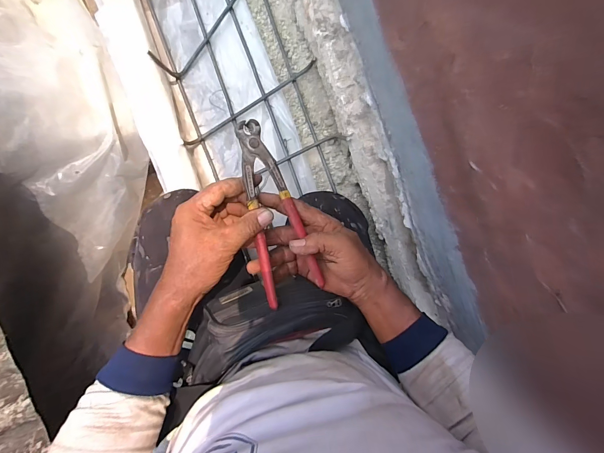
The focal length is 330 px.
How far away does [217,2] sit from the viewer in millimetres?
744

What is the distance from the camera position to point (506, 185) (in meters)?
0.317

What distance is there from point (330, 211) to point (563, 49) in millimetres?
453

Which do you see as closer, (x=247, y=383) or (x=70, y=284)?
(x=247, y=383)

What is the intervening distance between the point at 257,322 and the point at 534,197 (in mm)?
312

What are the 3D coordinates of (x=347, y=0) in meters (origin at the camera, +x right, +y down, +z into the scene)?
(0.072, -0.353, 0.508)

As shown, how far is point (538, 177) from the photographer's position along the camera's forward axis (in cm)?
27.7

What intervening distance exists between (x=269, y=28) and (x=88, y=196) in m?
0.561

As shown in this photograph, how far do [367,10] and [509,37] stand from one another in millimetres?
268

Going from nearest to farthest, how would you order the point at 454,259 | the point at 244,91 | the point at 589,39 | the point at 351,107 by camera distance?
the point at 589,39
the point at 454,259
the point at 351,107
the point at 244,91

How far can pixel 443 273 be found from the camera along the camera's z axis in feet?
1.681

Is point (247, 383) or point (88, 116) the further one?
point (88, 116)

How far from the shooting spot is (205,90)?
29.55 inches

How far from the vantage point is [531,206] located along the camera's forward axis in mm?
295

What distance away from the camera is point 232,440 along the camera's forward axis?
0.275 metres

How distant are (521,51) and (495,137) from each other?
7.8cm

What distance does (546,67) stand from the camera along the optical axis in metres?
0.237

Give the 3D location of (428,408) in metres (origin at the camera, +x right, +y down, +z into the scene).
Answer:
(0.157, 0.226, 0.405)

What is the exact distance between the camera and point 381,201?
64.6 cm

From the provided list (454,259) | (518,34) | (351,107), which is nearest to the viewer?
(518,34)

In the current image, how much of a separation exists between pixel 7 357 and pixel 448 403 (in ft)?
1.911

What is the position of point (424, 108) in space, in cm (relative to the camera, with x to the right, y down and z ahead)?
(15.3, -14.7, 40.7)

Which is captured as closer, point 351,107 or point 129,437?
point 129,437
